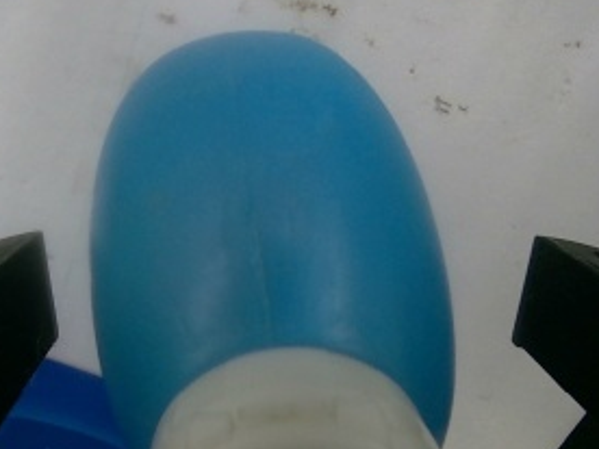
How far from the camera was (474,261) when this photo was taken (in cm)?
24.9

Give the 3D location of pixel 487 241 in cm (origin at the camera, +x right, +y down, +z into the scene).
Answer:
(9.1, 0.9, 24.6)

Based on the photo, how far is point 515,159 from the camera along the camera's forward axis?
0.235 metres

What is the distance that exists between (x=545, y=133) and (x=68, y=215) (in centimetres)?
22.7

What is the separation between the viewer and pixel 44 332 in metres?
0.087

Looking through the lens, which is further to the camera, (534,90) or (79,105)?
(534,90)

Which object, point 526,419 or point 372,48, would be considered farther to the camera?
point 526,419

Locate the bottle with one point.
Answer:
(265, 254)

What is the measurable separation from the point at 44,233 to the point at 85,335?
59 millimetres

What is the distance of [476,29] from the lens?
213 mm

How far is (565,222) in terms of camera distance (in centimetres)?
24.8

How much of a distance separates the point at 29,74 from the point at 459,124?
19.4 centimetres

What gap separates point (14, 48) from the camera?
19.0cm

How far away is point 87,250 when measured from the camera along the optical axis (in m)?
0.223

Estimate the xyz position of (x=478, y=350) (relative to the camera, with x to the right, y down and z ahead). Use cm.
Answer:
(9.5, 6.8, 26.6)

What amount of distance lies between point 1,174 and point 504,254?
249mm

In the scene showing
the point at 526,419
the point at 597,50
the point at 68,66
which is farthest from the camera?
the point at 526,419

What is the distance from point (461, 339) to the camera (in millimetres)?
263
